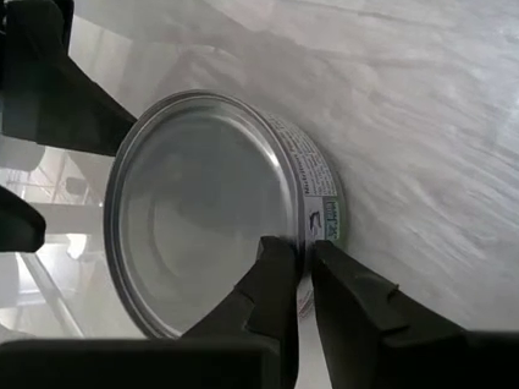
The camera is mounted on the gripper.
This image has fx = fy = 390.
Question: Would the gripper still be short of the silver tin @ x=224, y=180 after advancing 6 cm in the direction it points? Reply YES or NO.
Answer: NO

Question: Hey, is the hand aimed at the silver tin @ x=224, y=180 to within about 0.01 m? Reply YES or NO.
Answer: NO

